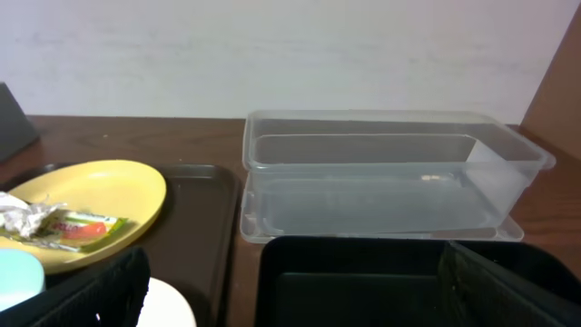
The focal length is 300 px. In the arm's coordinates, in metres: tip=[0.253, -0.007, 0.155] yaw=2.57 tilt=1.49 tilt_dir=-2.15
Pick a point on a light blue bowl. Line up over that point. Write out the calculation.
Light blue bowl: pixel (21, 267)
Spot straight below the gripper: below the image
Gap right in the image ≈ -0.207 m
Gap up in the image ≈ 0.092 m
Image right, in the arm's axes = (cos(yaw), sin(yaw)) = (cos(2.57), sin(2.57)) = (-0.841, 0.541)
Image up, in the arm's axes = (-sin(yaw), cos(yaw)) = (-0.541, -0.841)
Move = gap right × image right + gap up × image up = -0.207 × (-0.841, 0.541) + 0.092 × (-0.541, -0.841) = (0.124, -0.189) m
New position = tip + move = (0.253, -0.007) + (0.124, -0.189) = (0.377, -0.196) m
Distance to move = √(0.124² + (-0.189)²) = 0.226 m
Already lined up (within 0.02 m)? 0.226 ≥ 0.02, so no
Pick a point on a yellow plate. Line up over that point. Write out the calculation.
Yellow plate: pixel (110, 187)
Spot straight below the gripper: below the image
Gap right in the image ≈ -0.233 m
Gap up in the image ≈ 0.253 m
Image right, in the arm's axes = (cos(yaw), sin(yaw)) = (cos(2.57), sin(2.57)) = (-0.841, 0.541)
Image up, in the arm's axes = (-sin(yaw), cos(yaw)) = (-0.541, -0.841)
Move = gap right × image right + gap up × image up = -0.233 × (-0.841, 0.541) + 0.253 × (-0.541, -0.841) = (0.059, -0.339) m
New position = tip + move = (0.253, -0.007) + (0.059, -0.339) = (0.312, -0.346) m
Distance to move = √(0.059² + (-0.339)²) = 0.344 m
Already lined up (within 0.02 m)? 0.344 ≥ 0.02, so no
